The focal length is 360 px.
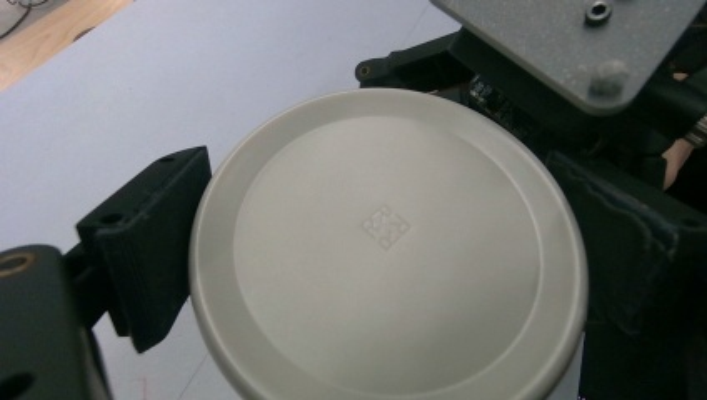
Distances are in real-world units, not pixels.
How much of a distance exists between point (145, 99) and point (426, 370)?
1.136 feet

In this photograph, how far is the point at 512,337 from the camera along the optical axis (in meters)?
0.064

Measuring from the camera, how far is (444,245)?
0.073 meters

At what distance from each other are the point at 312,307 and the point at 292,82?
299 mm

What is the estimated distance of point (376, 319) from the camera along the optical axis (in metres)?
0.066

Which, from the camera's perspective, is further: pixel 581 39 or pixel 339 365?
pixel 581 39

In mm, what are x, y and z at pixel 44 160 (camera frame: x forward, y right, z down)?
(283, -244, -31)

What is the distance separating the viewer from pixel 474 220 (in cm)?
7.4

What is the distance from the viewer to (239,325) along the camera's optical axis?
0.213ft

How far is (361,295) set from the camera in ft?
0.224

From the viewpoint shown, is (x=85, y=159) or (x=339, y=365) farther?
(x=85, y=159)

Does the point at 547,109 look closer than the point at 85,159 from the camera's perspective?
Yes

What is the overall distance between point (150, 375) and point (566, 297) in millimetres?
224

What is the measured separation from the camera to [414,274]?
70 mm

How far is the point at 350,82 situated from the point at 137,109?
0.189m

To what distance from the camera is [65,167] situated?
280 millimetres

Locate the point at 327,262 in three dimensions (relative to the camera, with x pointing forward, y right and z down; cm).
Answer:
(7.1, -0.5, 1.2)

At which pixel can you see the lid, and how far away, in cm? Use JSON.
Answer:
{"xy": [387, 242], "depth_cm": 7.3}
